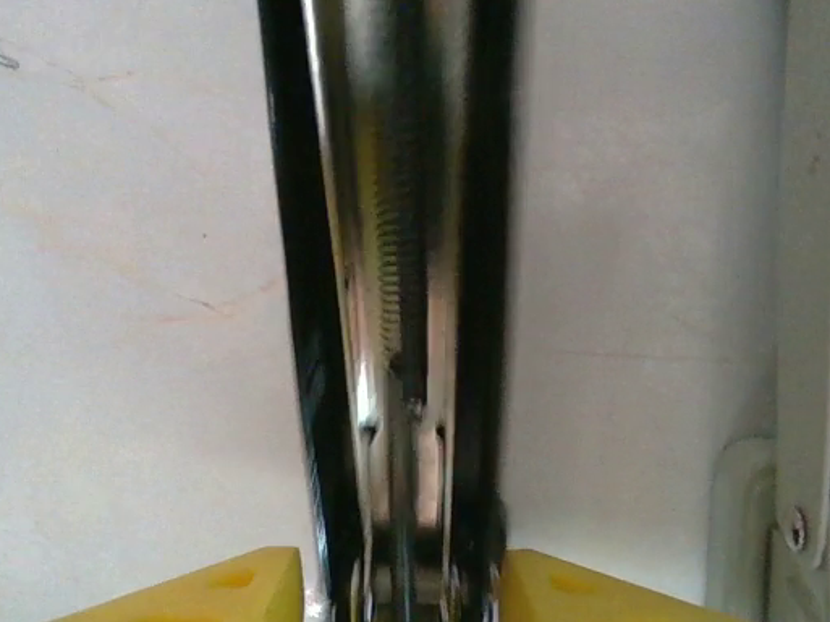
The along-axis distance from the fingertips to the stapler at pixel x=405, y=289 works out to two centimetres.
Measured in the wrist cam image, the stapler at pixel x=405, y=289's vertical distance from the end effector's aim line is four centimetres up.
